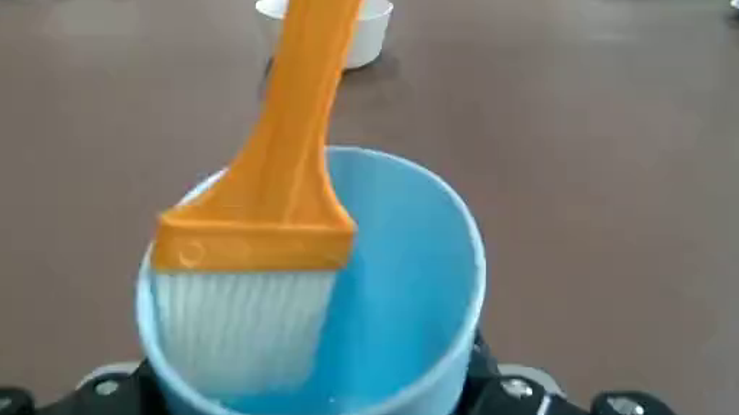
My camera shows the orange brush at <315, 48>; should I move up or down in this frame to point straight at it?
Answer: Nudge it up.
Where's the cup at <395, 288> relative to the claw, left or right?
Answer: That's right.
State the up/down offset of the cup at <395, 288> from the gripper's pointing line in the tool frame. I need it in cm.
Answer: A correction of 1.5 cm up.
